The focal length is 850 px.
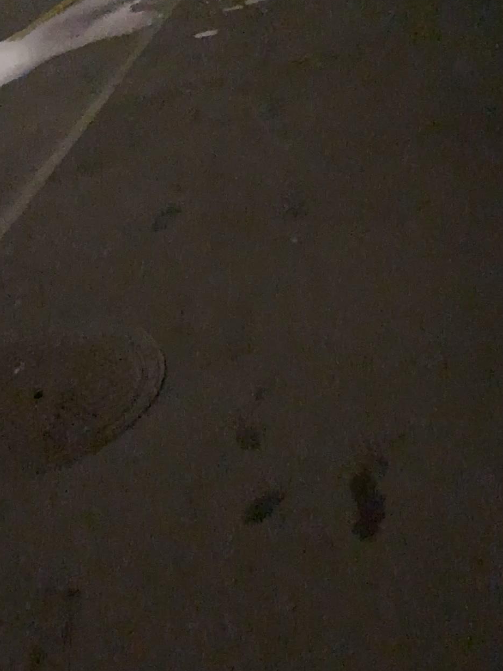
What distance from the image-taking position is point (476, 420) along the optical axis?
80.4 inches

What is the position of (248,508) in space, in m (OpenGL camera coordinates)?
(-0.01, -0.39, -1.93)

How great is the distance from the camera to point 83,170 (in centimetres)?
423

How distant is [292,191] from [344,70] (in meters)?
1.73

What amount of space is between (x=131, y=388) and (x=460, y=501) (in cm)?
104

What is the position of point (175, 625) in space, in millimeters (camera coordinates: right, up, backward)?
(-148, -569, -1687)

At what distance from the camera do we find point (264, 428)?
2172 millimetres

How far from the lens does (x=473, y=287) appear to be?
2.58 meters

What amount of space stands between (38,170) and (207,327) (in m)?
2.29

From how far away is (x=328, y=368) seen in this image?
2.34 meters

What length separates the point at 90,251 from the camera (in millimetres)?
3357

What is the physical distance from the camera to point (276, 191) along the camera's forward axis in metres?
3.56

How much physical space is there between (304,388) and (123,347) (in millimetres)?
665

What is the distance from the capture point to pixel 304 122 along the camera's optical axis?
426 cm

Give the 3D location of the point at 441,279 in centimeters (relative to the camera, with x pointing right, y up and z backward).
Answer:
(60, 18, -266)

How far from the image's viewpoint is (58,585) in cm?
184

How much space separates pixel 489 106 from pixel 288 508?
275 centimetres
